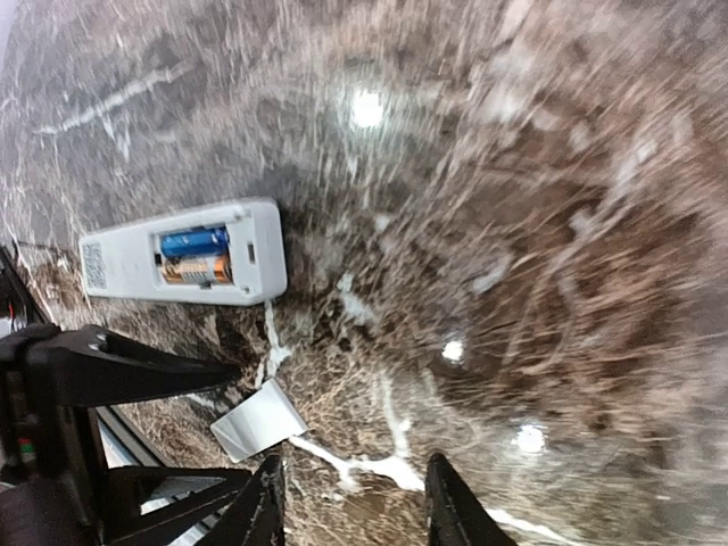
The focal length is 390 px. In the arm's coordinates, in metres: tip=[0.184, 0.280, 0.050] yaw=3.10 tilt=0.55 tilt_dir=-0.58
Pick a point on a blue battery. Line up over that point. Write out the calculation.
Blue battery: pixel (203, 241)
Spot straight below the gripper: (409, 405)
Gap right in the picture ≈ -0.074 m
Gap up in the picture ≈ 0.056 m
Picture right, in the arm's axes = (cos(yaw), sin(yaw)) = (cos(3.10), sin(3.10)) = (-0.999, 0.042)
Picture up, in the arm's axes = (-sin(yaw), cos(yaw)) = (-0.042, -0.999)
Move = gap right * picture right + gap up * picture up = -0.074 * (-0.999, 0.042) + 0.056 * (-0.042, -0.999) = (0.072, -0.059) m
New position = tip + move = (0.184, 0.280) + (0.072, -0.059) = (0.256, 0.221) m
Length of the move = sqrt(0.072^2 + (-0.059)^2) = 0.093 m
Lined up before moving (within 0.02 m)? 0.093 >= 0.02, so no
